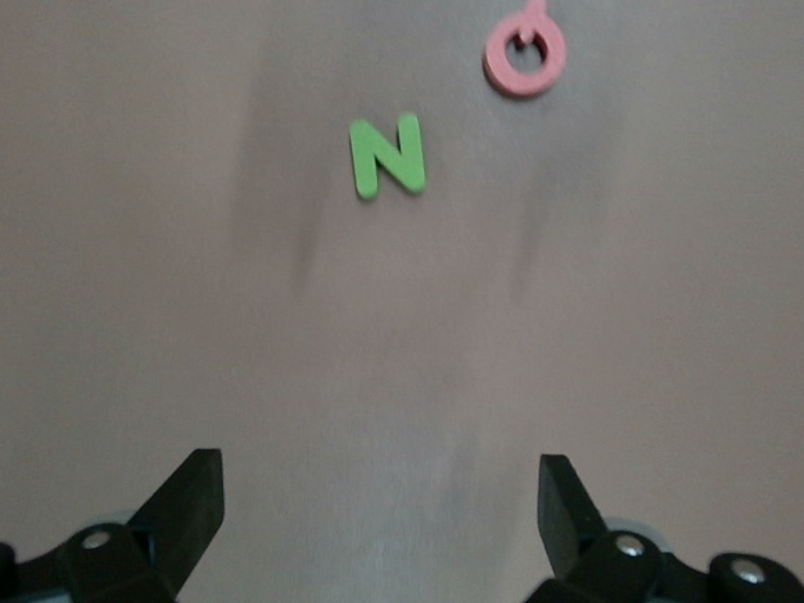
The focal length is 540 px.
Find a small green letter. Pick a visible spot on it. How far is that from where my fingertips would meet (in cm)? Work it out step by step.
Where the fingertips would meet: at (382, 479), depth ~ 16.4 cm
Small green letter: at (404, 162), depth ~ 22.8 cm
Ahead = object depth - fingertip depth = 22.8 - 16.4 = 6.4 cm
Right of the fingertips ~ 0.5 cm
Down from the fingertips ~ -11.0 cm
Distance = sqrt(ahead**2 + right**2 + down**2) = sqrt(6.4**2 + 0.5**2 + (-11.0)**2) = 12.7 cm
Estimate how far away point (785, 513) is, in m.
0.248
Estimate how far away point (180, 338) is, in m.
0.244
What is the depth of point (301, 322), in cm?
24.3
